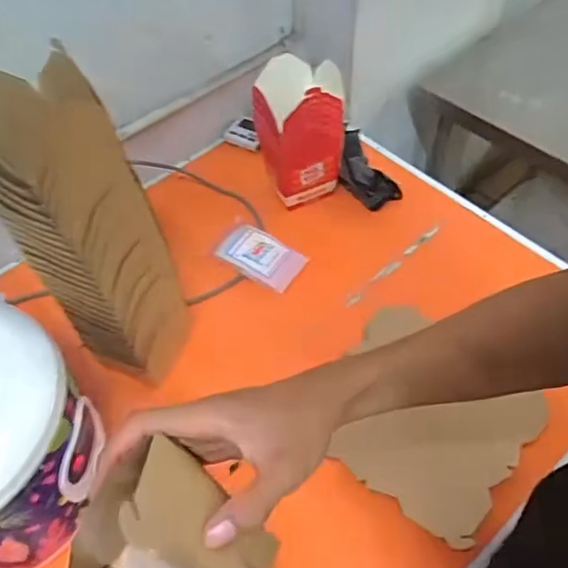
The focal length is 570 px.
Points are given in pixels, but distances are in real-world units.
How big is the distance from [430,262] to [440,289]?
0.148 feet

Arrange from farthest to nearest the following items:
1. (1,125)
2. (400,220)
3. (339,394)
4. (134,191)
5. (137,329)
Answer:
(400,220)
(137,329)
(134,191)
(1,125)
(339,394)

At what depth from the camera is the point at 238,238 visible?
89.0 cm

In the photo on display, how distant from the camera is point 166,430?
1.166 ft

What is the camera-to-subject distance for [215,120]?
109.4 cm

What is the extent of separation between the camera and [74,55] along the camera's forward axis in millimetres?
917

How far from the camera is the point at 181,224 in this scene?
3.325ft

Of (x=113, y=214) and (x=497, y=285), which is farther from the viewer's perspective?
(x=497, y=285)

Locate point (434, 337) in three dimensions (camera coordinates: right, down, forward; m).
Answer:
(0.113, 0.040, 0.436)

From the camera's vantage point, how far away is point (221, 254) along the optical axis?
0.890 meters

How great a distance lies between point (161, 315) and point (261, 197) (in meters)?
0.384

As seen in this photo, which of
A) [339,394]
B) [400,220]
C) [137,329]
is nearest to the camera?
[339,394]

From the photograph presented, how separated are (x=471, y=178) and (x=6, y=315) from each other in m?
1.482

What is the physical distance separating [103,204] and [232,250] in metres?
0.351

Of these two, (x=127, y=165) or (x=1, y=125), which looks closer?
(x=1, y=125)

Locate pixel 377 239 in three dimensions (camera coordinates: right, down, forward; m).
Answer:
(0.150, -0.071, 0.915)

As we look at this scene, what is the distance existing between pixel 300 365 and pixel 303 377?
0.481 m

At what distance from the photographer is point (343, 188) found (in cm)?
94.9

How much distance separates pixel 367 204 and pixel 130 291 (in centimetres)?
47.2

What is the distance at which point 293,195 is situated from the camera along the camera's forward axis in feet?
3.080

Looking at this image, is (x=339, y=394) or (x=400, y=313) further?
(x=400, y=313)

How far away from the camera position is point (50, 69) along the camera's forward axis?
48.7 centimetres

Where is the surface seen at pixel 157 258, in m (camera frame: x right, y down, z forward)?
(-0.143, -0.029, 0.640)
